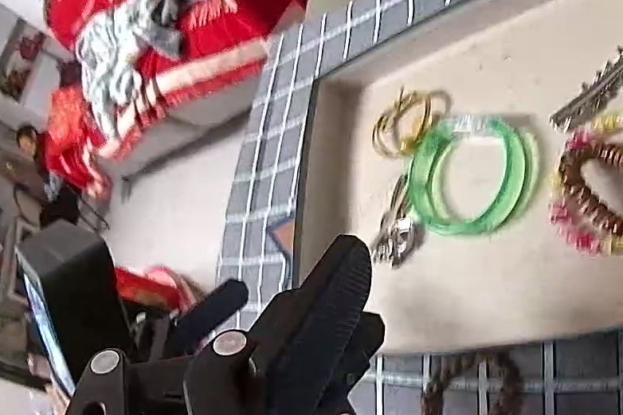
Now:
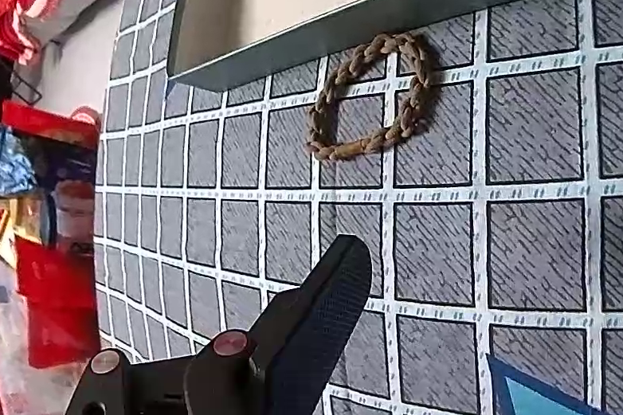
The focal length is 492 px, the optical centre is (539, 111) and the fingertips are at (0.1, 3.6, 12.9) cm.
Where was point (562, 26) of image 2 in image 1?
[607, 359]
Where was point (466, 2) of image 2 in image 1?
[536, 338]
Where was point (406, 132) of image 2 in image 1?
out of view
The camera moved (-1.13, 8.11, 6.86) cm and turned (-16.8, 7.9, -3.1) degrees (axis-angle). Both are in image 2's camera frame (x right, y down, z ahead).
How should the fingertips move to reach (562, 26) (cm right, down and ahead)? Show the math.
In image 1: (607, 359)
Lens distortion: too large to triangulate
Estimated depth ~ 16.6 cm
Right of the camera = (x - centre x) * depth / focal length = (562 - 539) * 16.6 / 492 = 0.8 cm
Down from the camera = (y - centre y) * depth / focal length = (26 - 111) * 16.6 / 492 = -2.9 cm
From the fingertips = (right, down, depth) - fingertips = (0.8, -2.9, 16.6) - (0.1, 3.6, 12.9) = (0.7, -6.5, 3.7) cm
Between the fingers? no
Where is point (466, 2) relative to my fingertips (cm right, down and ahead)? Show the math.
In image 1: (536, 338)
Lens distortion: too large to triangulate
Estimated depth ~ 16.9 cm
Right of the camera = (x - centre x) * depth / focal length = (466 - 539) * 16.9 / 492 = -2.5 cm
Down from the camera = (y - centre y) * depth / focal length = (2 - 111) * 16.9 / 492 = -3.7 cm
From the fingertips = (right, down, depth) - fingertips = (-2.5, -3.7, 16.9) - (0.1, 3.6, 12.9) = (-2.6, -7.3, 4.0) cm
Between the fingers? no
